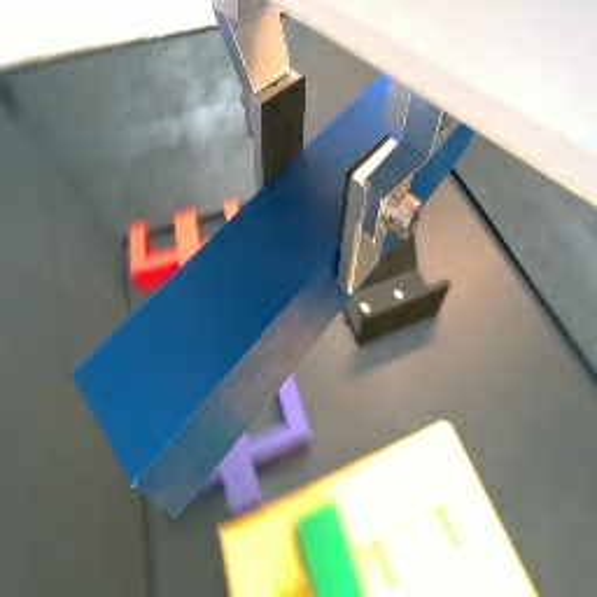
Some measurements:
Distance between the spot at column 229, row 439 and the spot at column 371, row 187 please
Answer in centimetres. Round it.
9 cm.
Nearer to camera: the spot at column 276, row 138, or the spot at column 152, row 339?
The spot at column 152, row 339.
Not the pixel distance, the real one: how far is the spot at column 355, row 469 from the spot at column 460, row 138 in centimetres? Round it.
23 cm.
Compared with the spot at column 176, row 52, is the spot at column 460, row 138 closer to the camera? Reply YES or NO.
YES.
i need the depth for the spot at column 355, row 469
Answer in centimetres. Round it.
34 cm.
Can you tell how far the spot at column 229, row 439 is from the camera in centimetres? Round it.
15 cm.
Give me the depth of the spot at column 371, row 187. Answer in centimetres. Round it.
13 cm.
